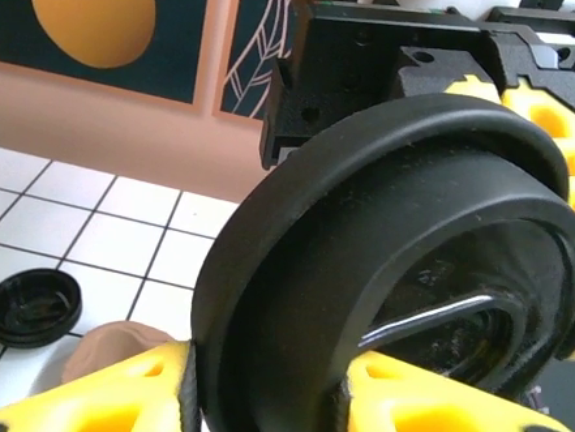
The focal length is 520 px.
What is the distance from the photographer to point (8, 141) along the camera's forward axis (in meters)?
0.799

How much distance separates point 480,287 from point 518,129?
29 millimetres

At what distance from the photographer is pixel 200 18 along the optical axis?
684 mm

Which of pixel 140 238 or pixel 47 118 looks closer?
pixel 140 238

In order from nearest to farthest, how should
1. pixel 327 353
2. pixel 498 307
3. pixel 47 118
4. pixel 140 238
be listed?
pixel 327 353 → pixel 498 307 → pixel 140 238 → pixel 47 118

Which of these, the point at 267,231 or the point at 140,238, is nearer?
the point at 267,231

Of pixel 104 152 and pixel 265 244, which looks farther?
pixel 104 152

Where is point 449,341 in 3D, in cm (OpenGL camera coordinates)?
(3.1, -2.4, -10.4)

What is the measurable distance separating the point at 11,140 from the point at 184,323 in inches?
18.38

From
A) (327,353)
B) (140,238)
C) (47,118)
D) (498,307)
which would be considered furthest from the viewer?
(47,118)

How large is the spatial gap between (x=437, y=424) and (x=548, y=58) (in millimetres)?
113

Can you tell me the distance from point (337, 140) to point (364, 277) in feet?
0.075

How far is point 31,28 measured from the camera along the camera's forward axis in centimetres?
70.0

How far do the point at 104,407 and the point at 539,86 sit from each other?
0.128m

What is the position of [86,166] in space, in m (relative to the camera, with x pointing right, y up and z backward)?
(-0.326, 0.080, -0.817)

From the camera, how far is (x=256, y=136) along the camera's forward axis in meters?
0.780

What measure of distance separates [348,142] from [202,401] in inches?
1.99

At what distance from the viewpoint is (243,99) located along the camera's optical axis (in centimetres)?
74.8

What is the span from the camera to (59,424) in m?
0.066

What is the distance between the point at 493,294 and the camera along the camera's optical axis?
3.89 inches

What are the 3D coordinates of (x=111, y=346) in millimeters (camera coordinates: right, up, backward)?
(-168, -124, -491)

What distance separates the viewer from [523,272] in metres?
0.102

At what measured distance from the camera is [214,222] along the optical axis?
0.726 metres
